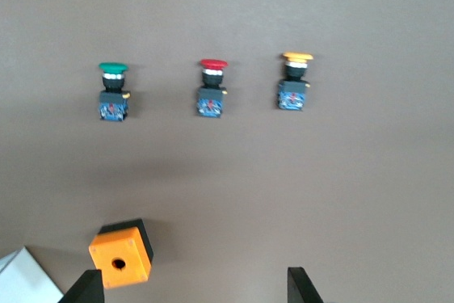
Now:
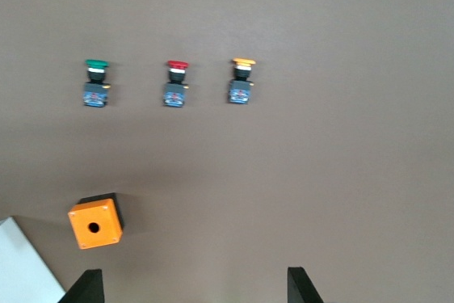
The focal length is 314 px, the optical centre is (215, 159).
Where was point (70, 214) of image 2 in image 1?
[91, 249]
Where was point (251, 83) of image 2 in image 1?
[307, 84]
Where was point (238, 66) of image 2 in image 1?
[291, 63]
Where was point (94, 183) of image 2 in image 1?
[116, 209]
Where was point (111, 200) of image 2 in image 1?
[136, 230]
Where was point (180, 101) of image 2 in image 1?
[217, 110]
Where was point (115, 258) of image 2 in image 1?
[144, 290]
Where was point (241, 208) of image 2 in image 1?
[290, 232]
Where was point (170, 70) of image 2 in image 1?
[203, 71]
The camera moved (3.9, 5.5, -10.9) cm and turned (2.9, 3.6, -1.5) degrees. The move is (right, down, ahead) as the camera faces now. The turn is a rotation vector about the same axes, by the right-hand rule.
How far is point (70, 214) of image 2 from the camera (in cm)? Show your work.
In image 1: (91, 249)
Lens distortion: small
With the camera's turn undone = (91, 249) rotated by (-2.9, -3.6, 1.5) degrees = (63, 266)
Disparity in y = 266 − 214 = 52 px
Pixels from centre = 266 − 159 = 107 px
Depth = (focal length × move down − pixels from centre × move ahead) ÷ disparity = (314 × 5.5 − 107 × (-10.9)) ÷ 52 = (1727 − (-1166.3)) ÷ 52 = 2893.3 ÷ 52 = 55.6 cm
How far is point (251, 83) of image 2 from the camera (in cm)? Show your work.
In image 1: (307, 84)
Lens distortion: small
With the camera's turn undone = (307, 84) rotated by (-2.9, -3.6, 1.5) degrees = (287, 104)
Disparity in x = 287 − 251 = 36 px
Pixels from centre = 287 − 215 = 72 px
Depth = (focal length × move right − pixels from centre × move ahead) ÷ disparity = (314 × 3.9 − 72 × (-10.9)) ÷ 36 = (1224.6 − (-784.8)) ÷ 36 = 2009.4 ÷ 36 = 55.8 cm
